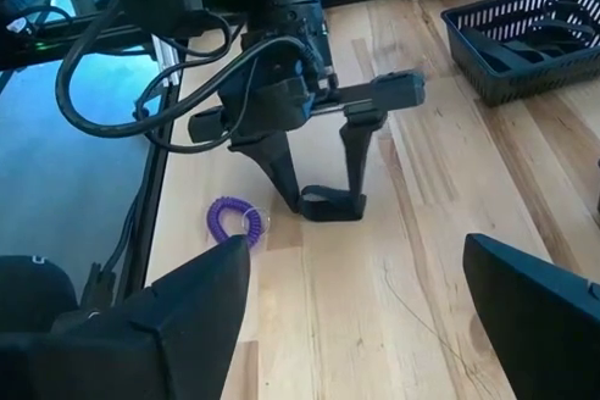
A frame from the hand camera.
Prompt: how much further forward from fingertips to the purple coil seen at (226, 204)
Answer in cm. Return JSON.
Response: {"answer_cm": 22.4}

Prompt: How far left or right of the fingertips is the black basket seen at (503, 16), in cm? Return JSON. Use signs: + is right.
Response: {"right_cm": 17.4}

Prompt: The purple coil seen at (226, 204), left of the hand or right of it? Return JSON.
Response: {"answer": "left"}

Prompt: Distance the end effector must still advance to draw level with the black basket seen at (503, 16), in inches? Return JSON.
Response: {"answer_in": 14.0}

